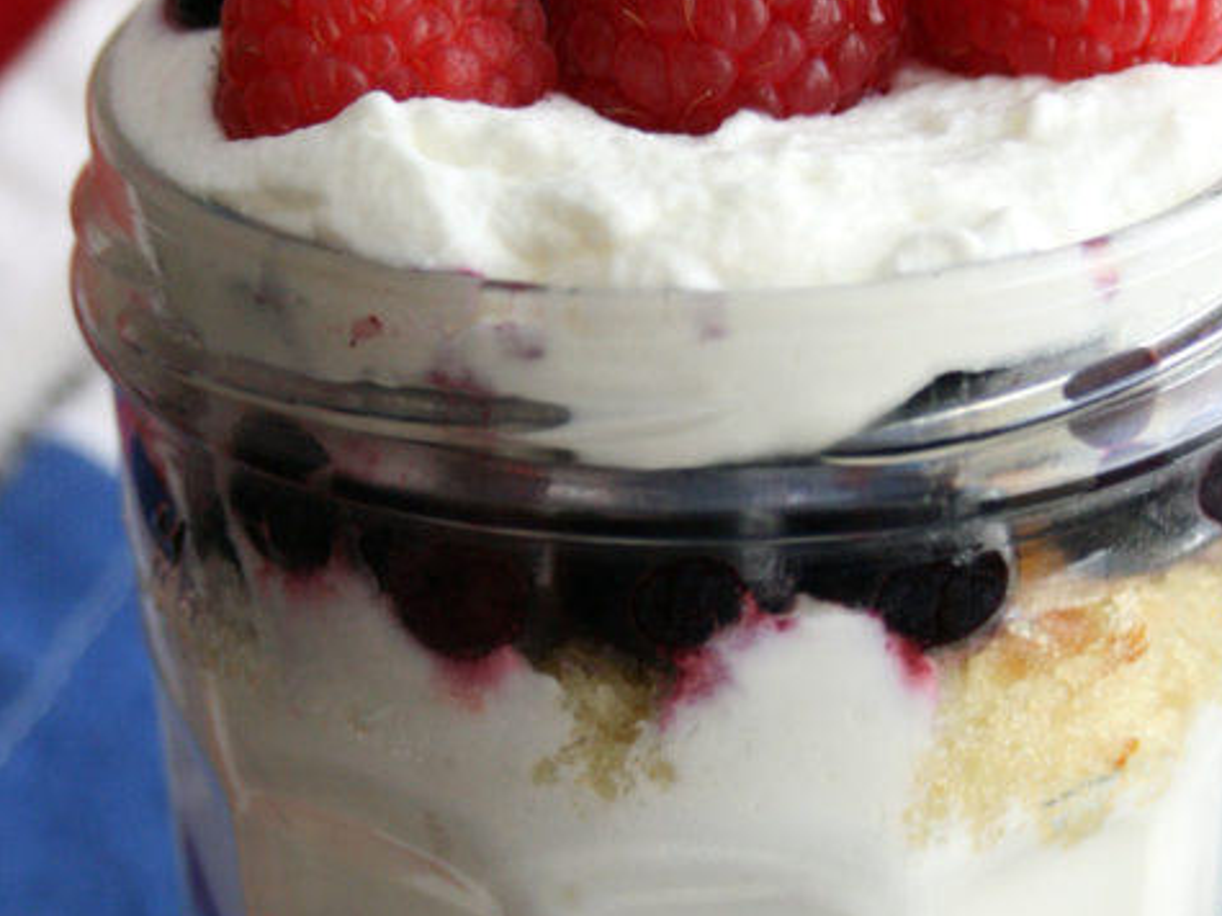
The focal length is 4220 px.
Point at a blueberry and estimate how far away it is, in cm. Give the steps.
Position in the image: (914, 590)
Endpoints: (798, 577), (1004, 598)
Apparent size = √((1004 − 798)² + (598 − 577)²) = 207 px
Real size ≈ 1.3 cm
Depth = focal length × real size / apparent size = 4220 × 1.3 / 207 = 26.5 cm
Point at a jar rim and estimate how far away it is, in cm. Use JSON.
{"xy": [716, 340], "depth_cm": 26.1}
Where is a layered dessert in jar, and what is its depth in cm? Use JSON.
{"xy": [721, 608], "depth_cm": 26.9}
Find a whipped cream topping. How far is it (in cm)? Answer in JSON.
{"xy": [719, 181], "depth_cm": 26.6}
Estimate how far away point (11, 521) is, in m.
0.403
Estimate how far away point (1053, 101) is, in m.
0.273
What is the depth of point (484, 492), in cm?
26.9
